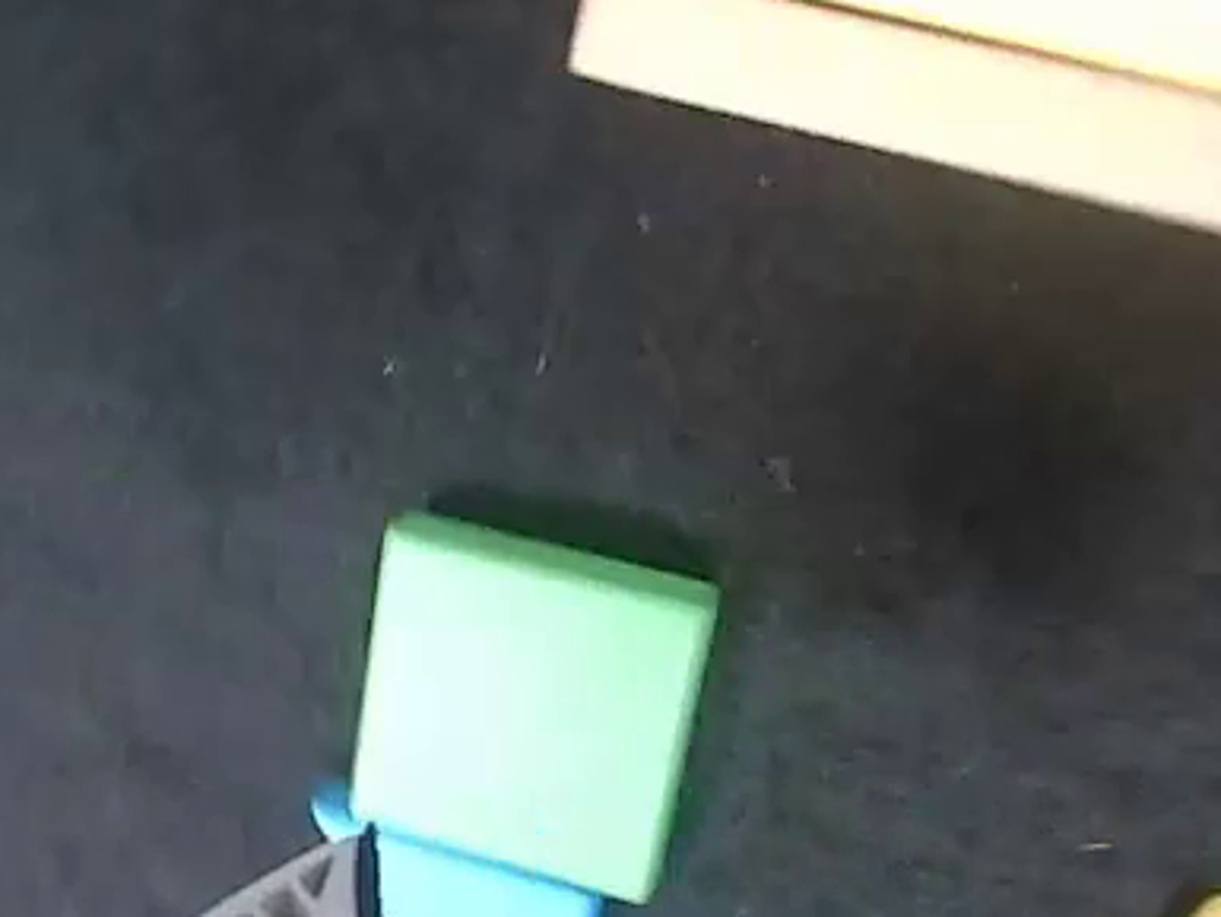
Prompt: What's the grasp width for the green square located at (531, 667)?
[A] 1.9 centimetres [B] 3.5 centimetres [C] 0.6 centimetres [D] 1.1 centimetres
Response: B

